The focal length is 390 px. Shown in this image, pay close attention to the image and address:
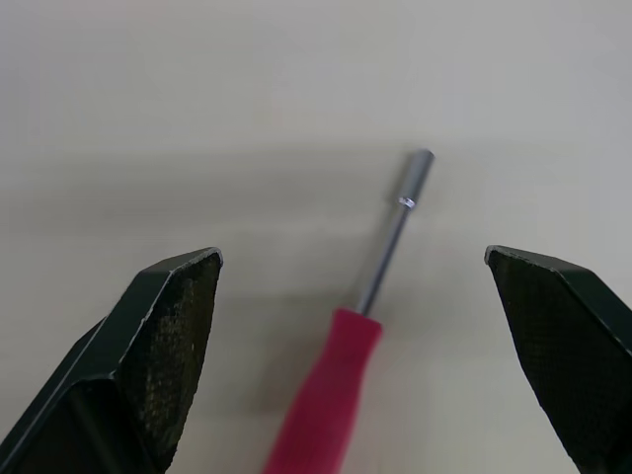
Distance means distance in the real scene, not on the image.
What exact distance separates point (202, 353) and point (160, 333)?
2.1 cm

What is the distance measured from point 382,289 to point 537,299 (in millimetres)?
64

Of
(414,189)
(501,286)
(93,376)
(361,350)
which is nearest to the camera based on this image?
(93,376)

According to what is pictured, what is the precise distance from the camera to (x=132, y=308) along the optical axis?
0.063 meters

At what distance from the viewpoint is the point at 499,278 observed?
0.313 feet

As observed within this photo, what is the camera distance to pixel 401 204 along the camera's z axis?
15.0cm

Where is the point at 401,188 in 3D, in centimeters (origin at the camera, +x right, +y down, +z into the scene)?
(3.5, -1.9, 15.4)

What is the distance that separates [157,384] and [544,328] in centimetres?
7.3

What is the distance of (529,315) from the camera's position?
0.266 ft

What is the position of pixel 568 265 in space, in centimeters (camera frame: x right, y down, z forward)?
(5.0, 0.6, 7.4)

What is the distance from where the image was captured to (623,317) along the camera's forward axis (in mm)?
62

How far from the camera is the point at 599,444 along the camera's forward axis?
0.062 m

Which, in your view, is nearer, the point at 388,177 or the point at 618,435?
the point at 618,435

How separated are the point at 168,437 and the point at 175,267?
0.030 meters

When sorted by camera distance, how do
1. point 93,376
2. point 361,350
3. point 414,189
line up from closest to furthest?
1. point 93,376
2. point 361,350
3. point 414,189

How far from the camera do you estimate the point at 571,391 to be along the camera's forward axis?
6.8 centimetres

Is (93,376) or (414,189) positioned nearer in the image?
(93,376)

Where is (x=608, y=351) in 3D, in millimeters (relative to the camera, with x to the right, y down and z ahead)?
(46, 18, 59)

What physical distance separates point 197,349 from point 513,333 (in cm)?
7.2

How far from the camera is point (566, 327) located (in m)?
0.069

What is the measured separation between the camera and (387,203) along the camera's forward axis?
152 mm

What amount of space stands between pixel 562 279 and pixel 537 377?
2.2 centimetres

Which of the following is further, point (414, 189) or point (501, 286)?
point (414, 189)
